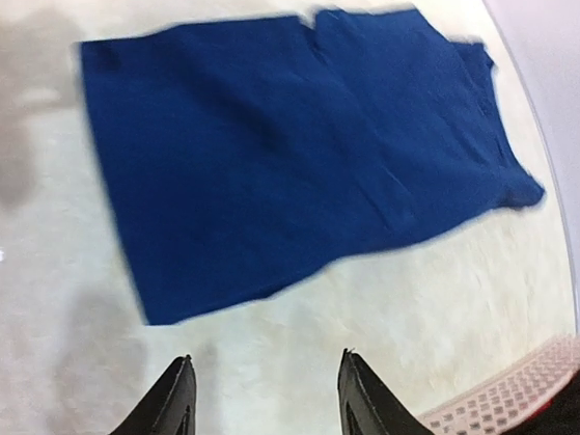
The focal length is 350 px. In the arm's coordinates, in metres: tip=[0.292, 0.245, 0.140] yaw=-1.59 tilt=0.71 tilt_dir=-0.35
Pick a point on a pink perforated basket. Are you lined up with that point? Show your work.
Pink perforated basket: pixel (491, 409)
Going straight down, the gripper lands at: (211, 319)
Error right in the image ≈ 0.213 m
Error up in the image ≈ -0.100 m
Image right, in the arm's axes = (cos(yaw), sin(yaw)) = (cos(-1.59), sin(-1.59)) = (-0.019, -1.000)
Image up, in the arm's axes = (-sin(yaw), cos(yaw)) = (1.000, -0.019)
Move = error right × image right + error up × image up = 0.213 × (-0.019, -1.000) + (-0.100) × (1.000, -0.019) = (-0.104, -0.211) m
New position = tip + move = (0.292, 0.245) + (-0.104, -0.211) = (0.188, 0.034) m
Distance to move = √((-0.104)² + (-0.211)²) = 0.235 m
Lined up (within 0.02 m)? 0.235 ≥ 0.02, so no
